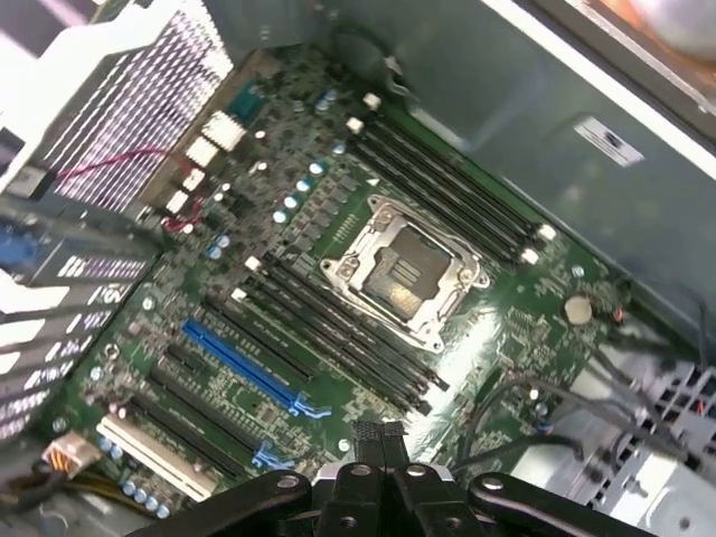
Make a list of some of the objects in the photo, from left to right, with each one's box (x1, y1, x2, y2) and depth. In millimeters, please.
black cable: [0, 472, 67, 515]; 233 mm
black cable: [30, 459, 53, 475]; 277 mm
green motherboard: [40, 48, 620, 509]; 301 mm
red wire: [58, 148, 204, 233]; 298 mm
black cable: [330, 22, 393, 58]; 257 mm
black cable: [451, 435, 584, 475]; 292 mm
black cable: [550, 398, 634, 427]; 327 mm
black cable: [594, 349, 679, 445]; 330 mm
black cable: [610, 432, 629, 475]; 298 mm

